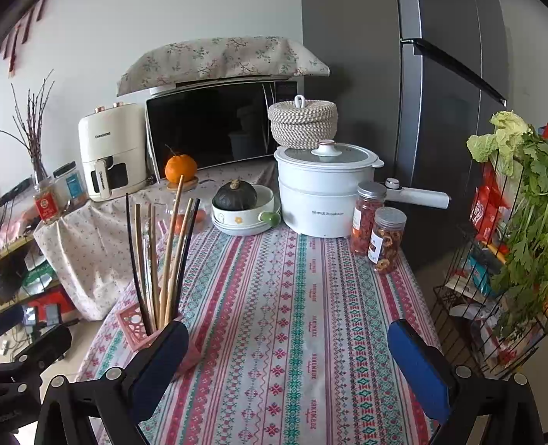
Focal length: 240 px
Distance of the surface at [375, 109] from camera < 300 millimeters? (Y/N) N
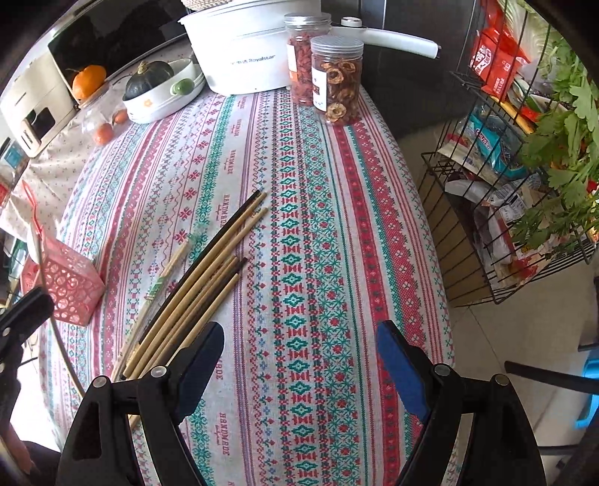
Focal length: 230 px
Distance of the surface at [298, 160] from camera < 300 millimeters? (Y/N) Y
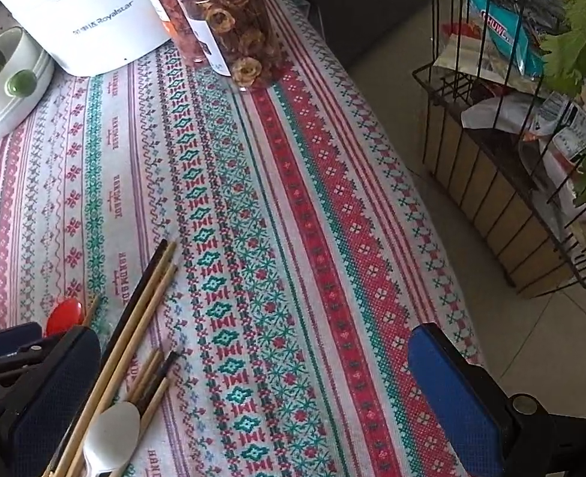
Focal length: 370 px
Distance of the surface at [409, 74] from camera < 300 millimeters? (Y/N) N
